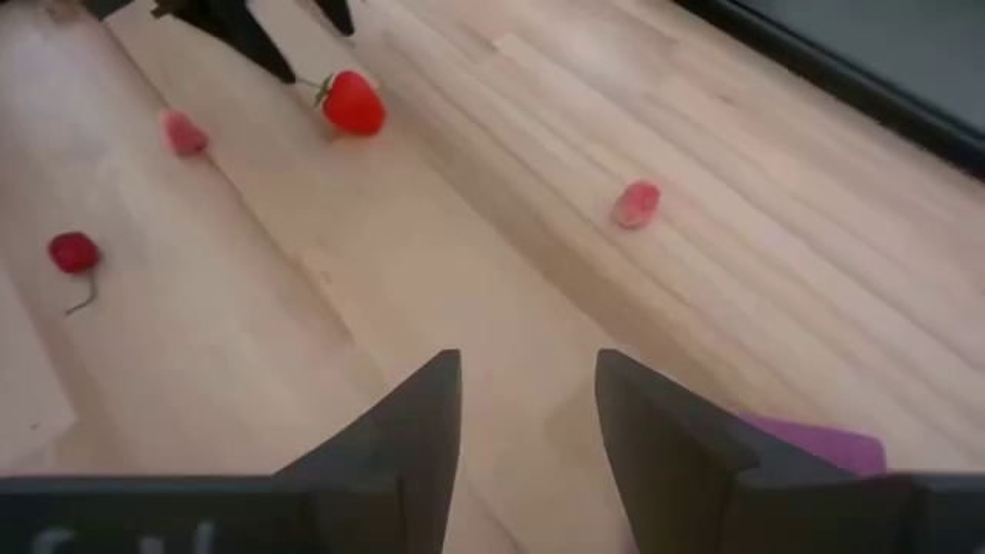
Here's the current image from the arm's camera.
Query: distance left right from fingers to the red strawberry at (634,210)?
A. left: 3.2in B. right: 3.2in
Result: B. right: 3.2in
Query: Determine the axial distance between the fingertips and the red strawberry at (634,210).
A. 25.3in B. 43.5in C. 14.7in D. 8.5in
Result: D. 8.5in
